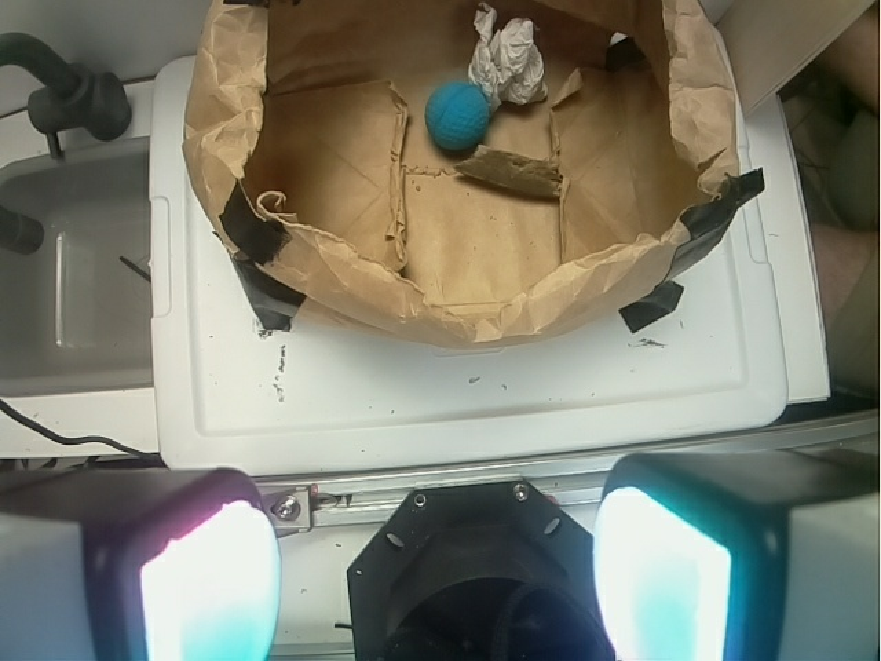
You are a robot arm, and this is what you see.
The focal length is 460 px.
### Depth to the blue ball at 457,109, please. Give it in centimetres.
approx. 26.6 centimetres

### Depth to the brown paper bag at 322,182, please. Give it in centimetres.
approx. 29.9 centimetres

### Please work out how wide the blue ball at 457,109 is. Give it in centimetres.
approx. 3.9 centimetres

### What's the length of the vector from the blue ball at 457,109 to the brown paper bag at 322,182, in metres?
approx. 0.098 metres

